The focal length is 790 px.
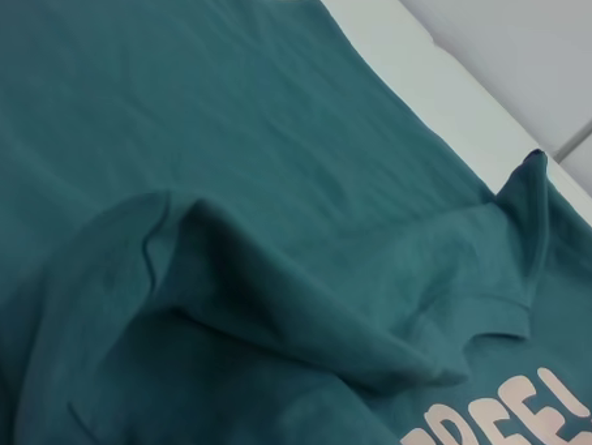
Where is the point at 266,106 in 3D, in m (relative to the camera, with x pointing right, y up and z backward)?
(-0.018, 0.071, -0.485)

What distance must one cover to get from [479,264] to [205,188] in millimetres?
187

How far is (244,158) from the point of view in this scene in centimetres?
42.3

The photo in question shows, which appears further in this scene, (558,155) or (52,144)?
(558,155)

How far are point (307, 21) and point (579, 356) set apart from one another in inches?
12.58

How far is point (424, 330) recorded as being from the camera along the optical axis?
1.316 feet

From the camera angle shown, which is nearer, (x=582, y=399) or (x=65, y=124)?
(x=65, y=124)

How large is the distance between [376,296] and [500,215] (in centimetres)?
18.0

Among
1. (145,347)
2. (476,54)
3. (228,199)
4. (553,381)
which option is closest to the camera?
(145,347)

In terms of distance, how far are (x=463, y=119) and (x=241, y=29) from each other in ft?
0.933

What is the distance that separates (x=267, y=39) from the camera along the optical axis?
0.556m

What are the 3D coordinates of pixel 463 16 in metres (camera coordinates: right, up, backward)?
(0.185, 0.229, -0.895)

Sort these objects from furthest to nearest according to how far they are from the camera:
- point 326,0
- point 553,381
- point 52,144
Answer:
point 326,0
point 553,381
point 52,144

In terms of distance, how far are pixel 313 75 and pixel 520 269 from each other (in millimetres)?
193

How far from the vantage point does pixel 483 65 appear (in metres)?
0.888

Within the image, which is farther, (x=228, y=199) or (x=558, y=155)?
(x=558, y=155)

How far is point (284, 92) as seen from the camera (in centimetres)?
51.4

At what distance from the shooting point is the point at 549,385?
0.446 metres

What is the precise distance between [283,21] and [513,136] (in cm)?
32.2

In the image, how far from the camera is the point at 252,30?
549 mm

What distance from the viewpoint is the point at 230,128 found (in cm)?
43.7

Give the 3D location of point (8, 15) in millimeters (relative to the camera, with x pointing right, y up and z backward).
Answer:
(-139, 100, -380)

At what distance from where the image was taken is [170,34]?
474 mm
